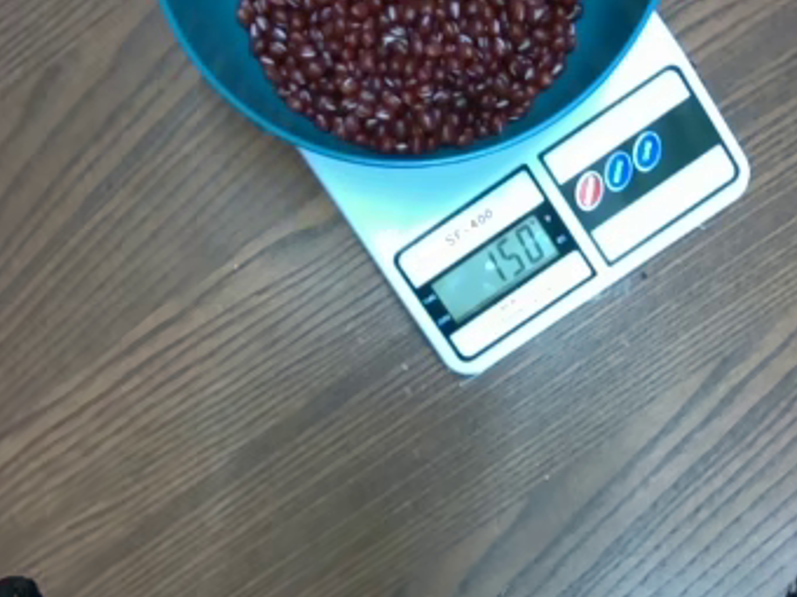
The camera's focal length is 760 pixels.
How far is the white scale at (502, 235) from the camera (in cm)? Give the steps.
Actual span ~ 15.4 cm
Edge pixels: (381, 270), (691, 67)
Span in pixels = sqrt((691 - 381)**2 + (270 - 67)**2) = 371 px
Depth = focal length * actual span / span in pixels = 760 * 15.4 / 371 = 31.5 cm
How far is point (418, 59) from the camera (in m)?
0.28
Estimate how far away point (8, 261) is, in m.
0.35
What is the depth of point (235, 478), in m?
0.35
